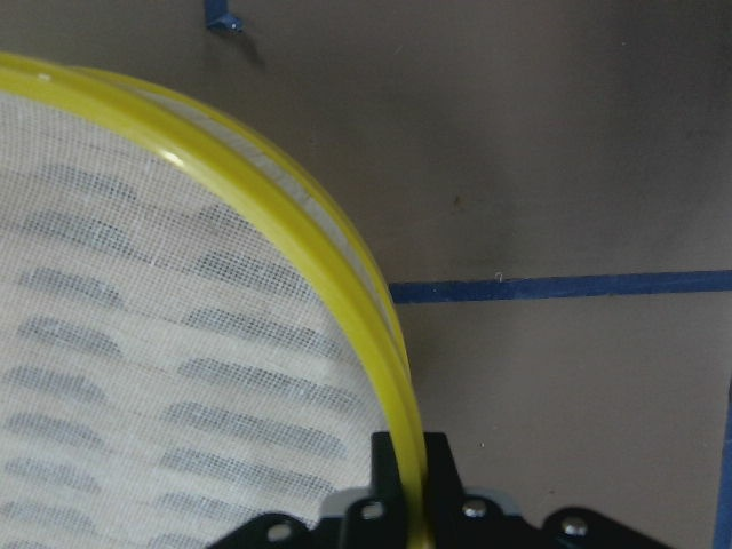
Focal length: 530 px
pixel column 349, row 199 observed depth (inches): 10
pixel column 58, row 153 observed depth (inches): 6
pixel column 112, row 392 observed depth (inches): 8
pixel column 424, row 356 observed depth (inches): 10
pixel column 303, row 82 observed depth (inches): 9
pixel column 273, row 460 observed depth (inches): 7
